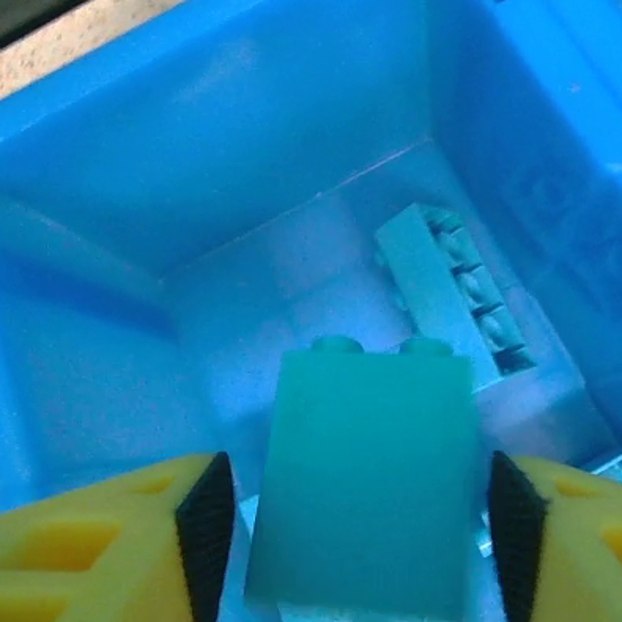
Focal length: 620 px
Because of the blue bin at (54, 183), which side of the frame is the safe lane, left or right?
right
If I push the blue bin at (54, 183) from its right side, will it move toward the centre or away from the centre of the photo?
away from the centre
